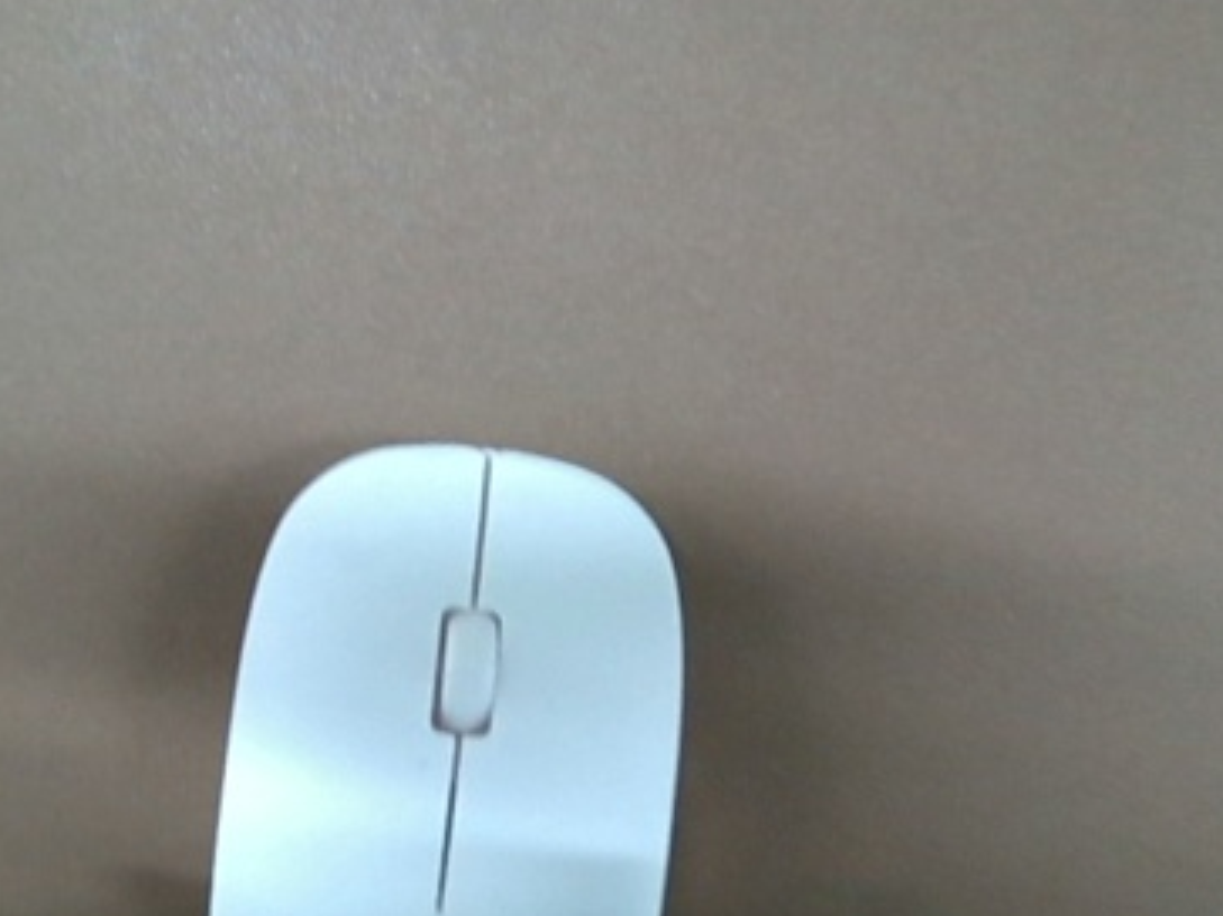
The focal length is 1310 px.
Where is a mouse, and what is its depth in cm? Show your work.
Pixel: (453, 752)
Edge pixels: (221, 813), (666, 868)
Size in pixels = sqrt((666 - 221)^2 + (868 - 813)^2) = 448 px
True size ≈ 5.8 cm
Depth = focal length * true size / size in pixels = 1310 * 5.8 / 448 = 17.0 cm
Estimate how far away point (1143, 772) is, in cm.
19.4
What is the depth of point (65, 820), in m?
0.19
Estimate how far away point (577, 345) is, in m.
0.18
